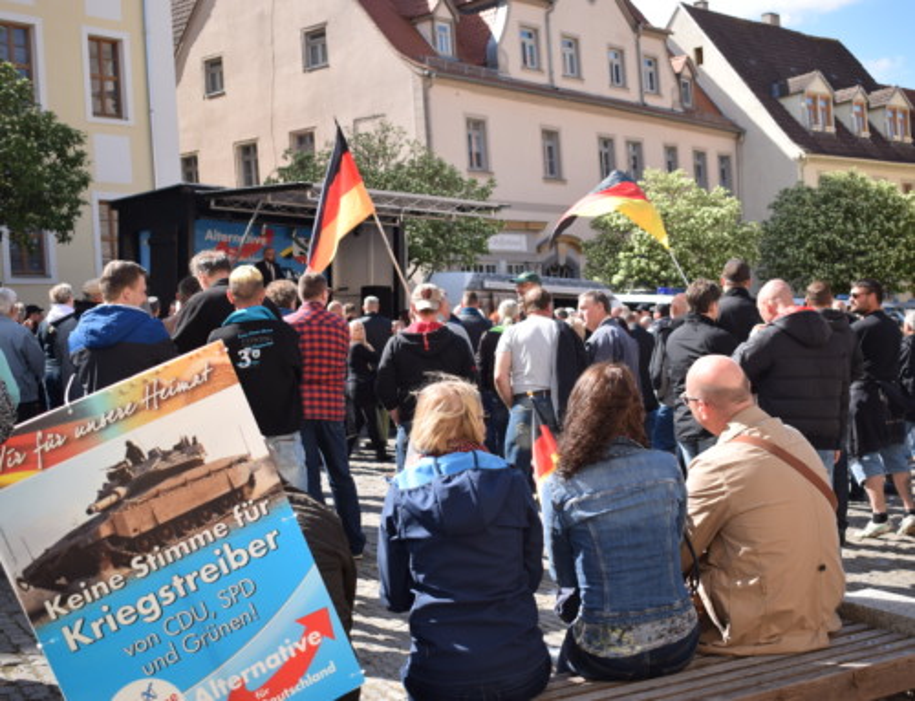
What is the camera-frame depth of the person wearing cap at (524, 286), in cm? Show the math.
Edge pixels: (517, 300), (541, 278)
Actual span across the line of sight ~ 27.9 cm
Apparent span = sqrt((541 - 517)**2 + (300 - 278)**2) = 33 px
Focal length ~ 1160 px
Depth = focal length * actual span / apparent span = 1160 * 27.9 / 33 = 980.7 cm
